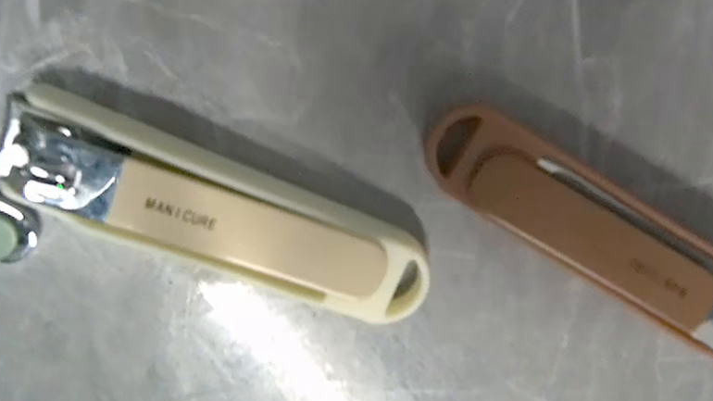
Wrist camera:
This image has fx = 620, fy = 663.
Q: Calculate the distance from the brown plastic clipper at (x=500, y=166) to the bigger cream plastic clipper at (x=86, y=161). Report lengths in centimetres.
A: 7.7 cm.
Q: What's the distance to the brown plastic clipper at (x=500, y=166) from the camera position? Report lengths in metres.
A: 0.122 m.
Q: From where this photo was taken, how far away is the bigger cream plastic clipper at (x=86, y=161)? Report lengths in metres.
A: 0.112 m.
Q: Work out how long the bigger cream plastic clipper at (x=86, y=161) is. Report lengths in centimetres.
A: 8.7 cm.
